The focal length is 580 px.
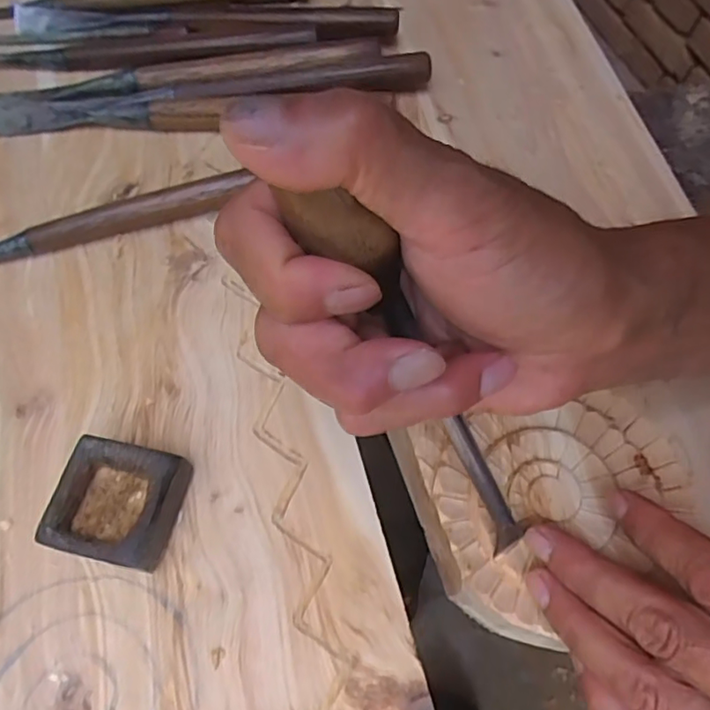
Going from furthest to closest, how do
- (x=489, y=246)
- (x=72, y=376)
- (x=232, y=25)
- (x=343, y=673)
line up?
(x=232, y=25) > (x=72, y=376) > (x=343, y=673) > (x=489, y=246)

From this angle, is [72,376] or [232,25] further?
[232,25]

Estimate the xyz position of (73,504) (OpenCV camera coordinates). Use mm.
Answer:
(-117, 62, 242)

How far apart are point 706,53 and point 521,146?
45.78 inches

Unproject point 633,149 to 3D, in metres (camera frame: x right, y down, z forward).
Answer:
(0.173, -0.128, 0.363)

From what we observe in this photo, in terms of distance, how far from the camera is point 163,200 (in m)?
0.316

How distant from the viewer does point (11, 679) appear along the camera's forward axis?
0.774ft

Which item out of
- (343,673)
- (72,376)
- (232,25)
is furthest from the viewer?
(232,25)

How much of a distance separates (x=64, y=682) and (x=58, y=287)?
191 millimetres

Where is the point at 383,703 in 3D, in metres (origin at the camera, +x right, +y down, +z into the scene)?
(0.011, 0.138, 0.231)

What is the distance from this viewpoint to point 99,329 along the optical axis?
0.304m

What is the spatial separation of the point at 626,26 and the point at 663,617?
146.2 centimetres

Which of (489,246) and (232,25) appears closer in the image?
(489,246)

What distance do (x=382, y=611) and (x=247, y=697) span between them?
0.205 feet

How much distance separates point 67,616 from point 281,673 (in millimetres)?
94

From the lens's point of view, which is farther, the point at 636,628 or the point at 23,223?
the point at 23,223

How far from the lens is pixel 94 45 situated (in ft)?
1.260

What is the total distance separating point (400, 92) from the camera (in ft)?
1.238

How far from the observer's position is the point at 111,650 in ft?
0.789

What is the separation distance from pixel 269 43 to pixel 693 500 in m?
0.354

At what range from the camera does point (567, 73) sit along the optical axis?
0.389m

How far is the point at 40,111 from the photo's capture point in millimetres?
356

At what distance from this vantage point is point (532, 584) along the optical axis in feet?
0.808
